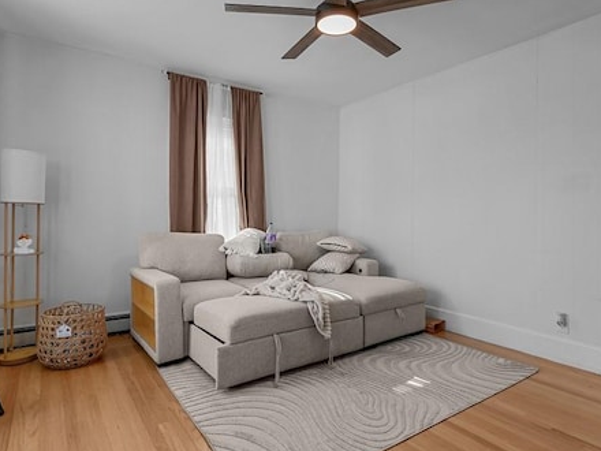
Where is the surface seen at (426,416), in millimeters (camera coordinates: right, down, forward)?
(697, 1052, 2139)

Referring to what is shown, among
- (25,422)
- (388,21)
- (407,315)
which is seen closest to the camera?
(25,422)

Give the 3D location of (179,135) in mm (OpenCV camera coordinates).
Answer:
(-1207, -894, 3829)

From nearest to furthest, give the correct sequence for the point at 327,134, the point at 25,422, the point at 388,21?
the point at 25,422 < the point at 388,21 < the point at 327,134

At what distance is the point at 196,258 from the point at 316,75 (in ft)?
7.23

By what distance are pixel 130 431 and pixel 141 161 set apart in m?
2.49

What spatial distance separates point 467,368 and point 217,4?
10.2 ft

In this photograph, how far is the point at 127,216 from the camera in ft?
11.9

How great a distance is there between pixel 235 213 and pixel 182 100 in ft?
4.21

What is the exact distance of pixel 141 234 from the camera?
3.57 metres

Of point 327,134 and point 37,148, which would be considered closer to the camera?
point 37,148

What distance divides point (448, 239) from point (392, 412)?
2.09 metres

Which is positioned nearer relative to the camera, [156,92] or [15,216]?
[15,216]

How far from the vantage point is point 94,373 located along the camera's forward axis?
8.72 feet

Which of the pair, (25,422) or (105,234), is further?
(105,234)

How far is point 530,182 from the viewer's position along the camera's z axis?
318 centimetres

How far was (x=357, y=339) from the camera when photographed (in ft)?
9.98

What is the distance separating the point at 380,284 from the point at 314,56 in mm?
2132

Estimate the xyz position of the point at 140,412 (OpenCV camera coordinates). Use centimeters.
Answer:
(-90, 104, 216)

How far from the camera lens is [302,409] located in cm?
220

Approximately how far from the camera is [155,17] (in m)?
2.80

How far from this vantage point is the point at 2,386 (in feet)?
8.02

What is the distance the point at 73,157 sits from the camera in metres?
3.38
